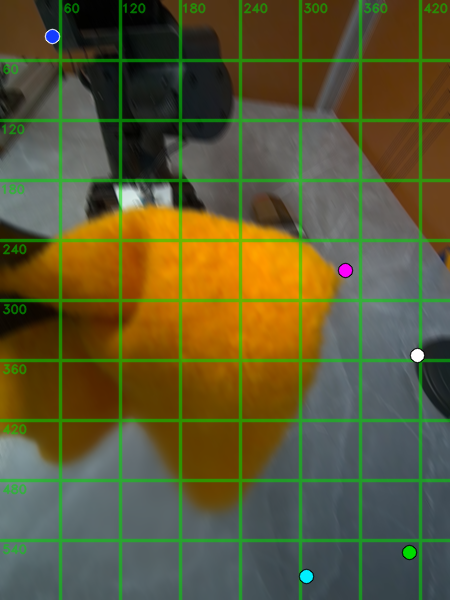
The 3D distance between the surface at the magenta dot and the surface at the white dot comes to 0.146 m.
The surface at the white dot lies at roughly 0.331 m from the camera.
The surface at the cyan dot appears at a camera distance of 0.217 m.
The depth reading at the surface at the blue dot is 0.191 m.
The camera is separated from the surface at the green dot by 0.233 m.
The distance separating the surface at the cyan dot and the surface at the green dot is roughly 0.090 m.
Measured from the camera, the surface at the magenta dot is 0.394 m away.
